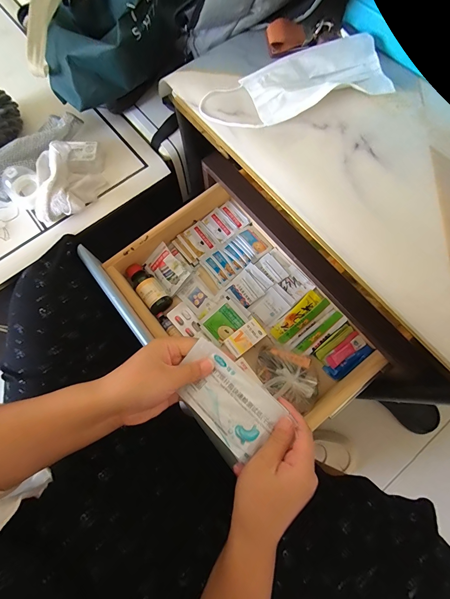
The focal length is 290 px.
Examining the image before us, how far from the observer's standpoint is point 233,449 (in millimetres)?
284

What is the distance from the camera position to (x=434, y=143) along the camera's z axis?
1.105 ft

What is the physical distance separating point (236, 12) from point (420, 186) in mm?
302

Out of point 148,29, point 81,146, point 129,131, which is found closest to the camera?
point 148,29

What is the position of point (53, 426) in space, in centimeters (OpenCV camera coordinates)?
(-16.1, 11.9, 27.5)

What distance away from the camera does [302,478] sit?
253 millimetres

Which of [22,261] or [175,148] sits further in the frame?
[175,148]

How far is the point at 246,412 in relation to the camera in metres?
0.294

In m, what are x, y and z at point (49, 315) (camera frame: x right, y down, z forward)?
(-0.253, 0.023, 0.424)

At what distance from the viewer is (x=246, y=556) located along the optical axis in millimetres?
251

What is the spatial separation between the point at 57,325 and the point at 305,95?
1.462 feet

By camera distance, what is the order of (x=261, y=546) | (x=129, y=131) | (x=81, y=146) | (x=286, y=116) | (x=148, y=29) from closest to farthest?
1. (x=261, y=546)
2. (x=286, y=116)
3. (x=148, y=29)
4. (x=81, y=146)
5. (x=129, y=131)

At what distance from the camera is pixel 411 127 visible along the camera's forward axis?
0.345 meters

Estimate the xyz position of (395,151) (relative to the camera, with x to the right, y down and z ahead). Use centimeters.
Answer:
(19.5, -17.0, 33.6)

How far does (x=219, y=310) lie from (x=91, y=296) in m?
0.211

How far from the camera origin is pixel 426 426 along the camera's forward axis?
0.742 m

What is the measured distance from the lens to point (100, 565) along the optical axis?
308mm

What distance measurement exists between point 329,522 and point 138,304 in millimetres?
417

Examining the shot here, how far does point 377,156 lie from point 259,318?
11.81 inches

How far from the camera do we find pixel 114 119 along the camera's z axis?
0.546 m

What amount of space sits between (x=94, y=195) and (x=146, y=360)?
0.336 metres

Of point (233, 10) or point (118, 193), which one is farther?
point (118, 193)

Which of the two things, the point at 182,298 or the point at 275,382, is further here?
the point at 182,298
